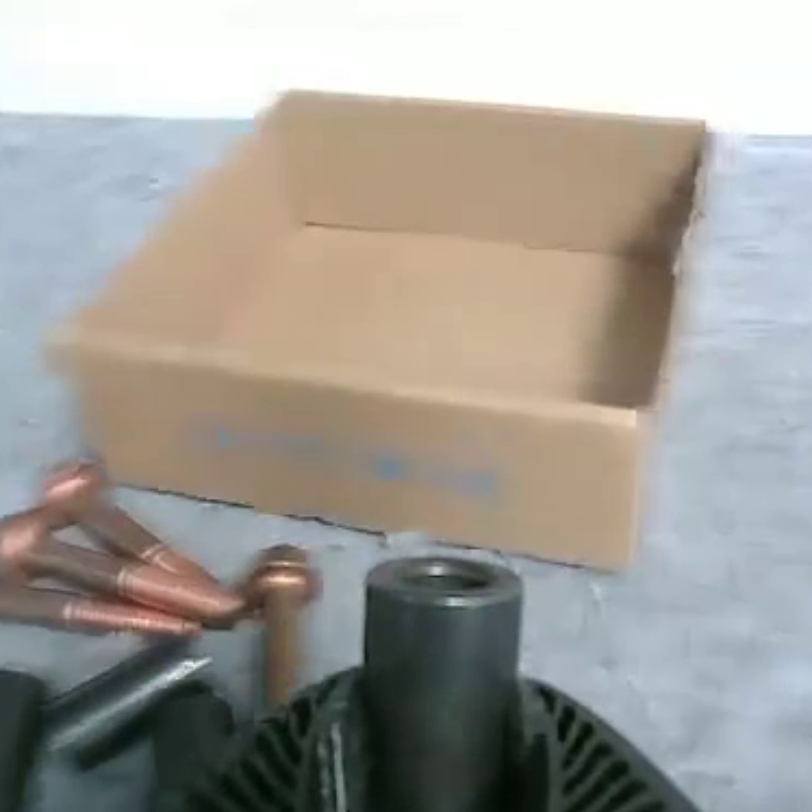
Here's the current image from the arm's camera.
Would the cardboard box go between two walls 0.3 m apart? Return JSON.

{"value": true}

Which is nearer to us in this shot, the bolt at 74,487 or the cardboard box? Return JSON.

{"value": "bolt"}

